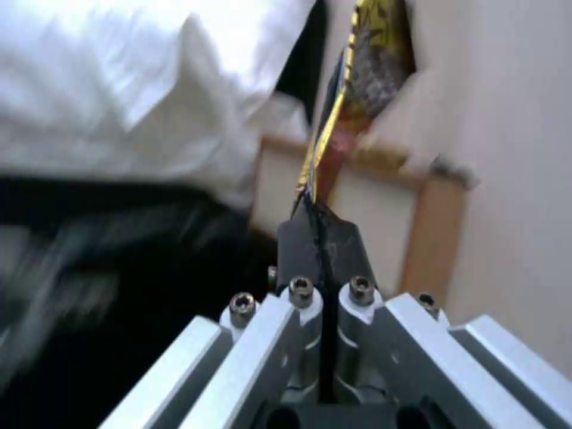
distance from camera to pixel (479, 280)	67.2cm
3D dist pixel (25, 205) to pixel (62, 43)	20.5cm
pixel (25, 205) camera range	45.5cm
